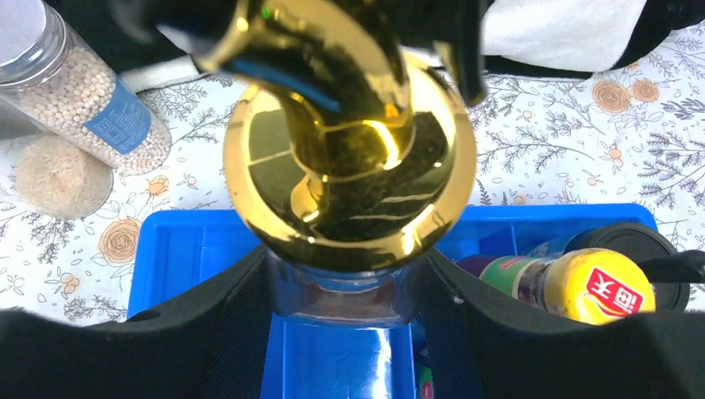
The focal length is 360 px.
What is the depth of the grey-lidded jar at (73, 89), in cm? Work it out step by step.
True span ≈ 5.5 cm
Edge pixels: (40, 121), (103, 61)
Span in the image = √((103 − 40)² + (121 − 61)²) = 87 px
Depth = focal length × true span / span in the image = 360 × 5.5 / 87 = 22.8 cm
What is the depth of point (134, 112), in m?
0.270
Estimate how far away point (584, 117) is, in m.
0.363
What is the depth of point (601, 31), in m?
0.309
